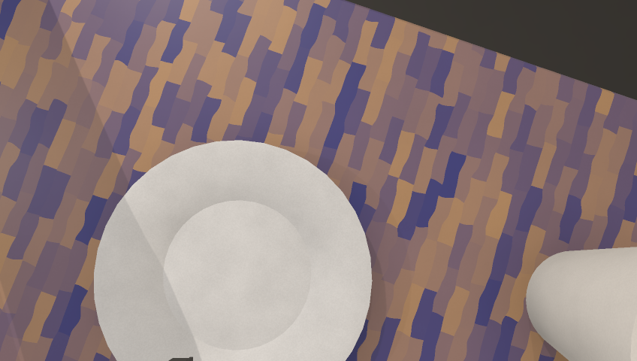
How far is the plate at (233, 261) from me, looking through this camera? Use cm. Answer in a sentence.
Its depth is about 22.3 cm.
Tell me: the surface at (623, 14) or the surface at (302, 255), which is nearer the camera? Answer in a sentence.
I'd say the surface at (302, 255).
How far does the camera sit from the surface at (442, 92)? Use cm. Tell me briefly.
23.8 cm, roughly.
In this picture, how far from the camera is the surface at (110, 147)? Use cm. Tell me briefly.
23.0 cm or so.
Depth reading at the surface at (390, 7)? Use cm. Tell me briefly.
120.0 cm.
Camera distance of the surface at (418, 320)? Use cm. Answer in a sentence.
That's 22.7 cm.
If I'm looking through this camera, how far away is the surface at (273, 359)? Use cm. Tell me briefly.
Roughly 21.5 cm.
